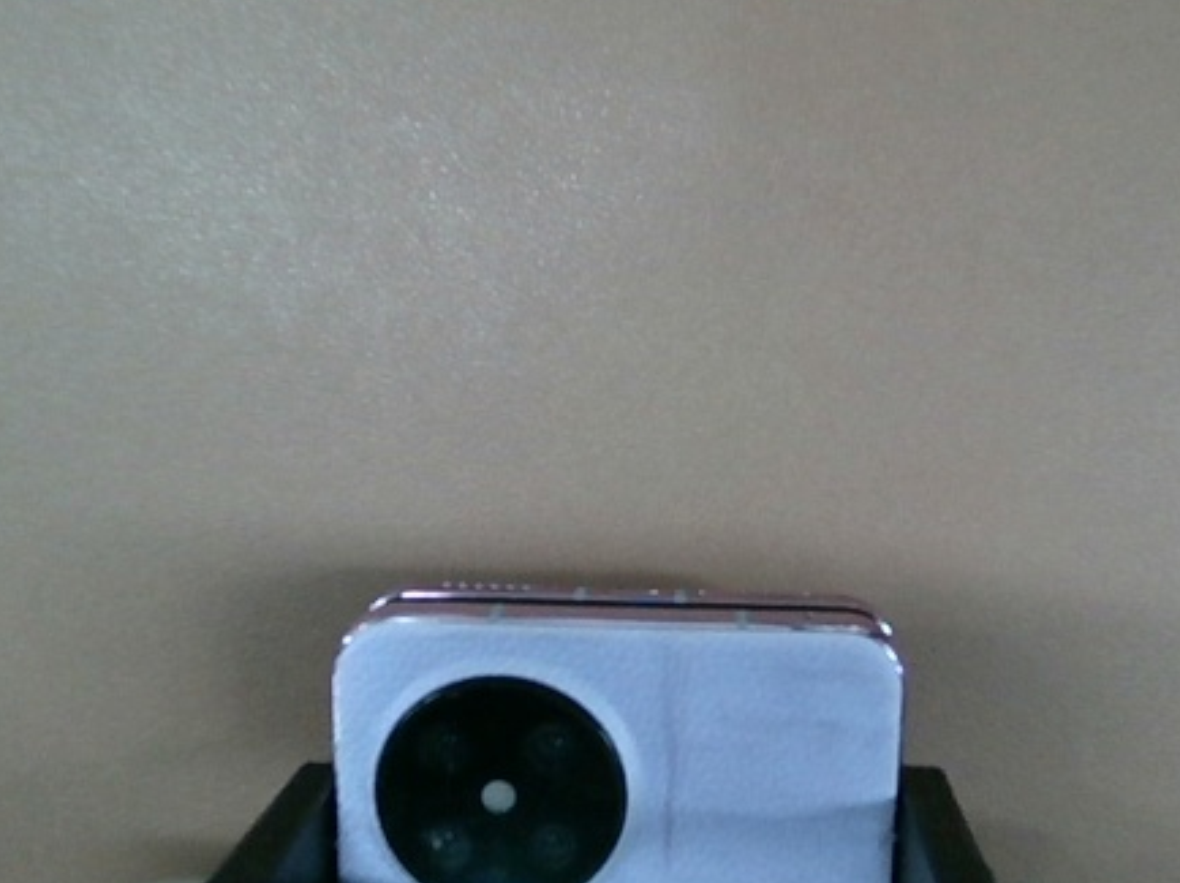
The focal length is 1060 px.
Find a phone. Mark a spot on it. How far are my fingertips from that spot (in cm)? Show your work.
Where the fingertips would meet: pixel (622, 803), depth: about 16.4 cm
Phone: pixel (615, 802), depth: about 13.1 cm
Forward = object depth - fingertip depth = 13.1 - 16.4 = -3.3 cm
Right of the fingertips: about 0.1 cm
Down from the fingertips: about -1.3 cm
Straight-line distance = sqrt(forward^2 + right^2 + down^2) = sqrt((-3.3)^2 + 0.1^2 + (-1.3)^2) = 3.5 cm
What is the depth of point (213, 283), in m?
0.15
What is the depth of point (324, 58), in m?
0.16
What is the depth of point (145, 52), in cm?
15.3
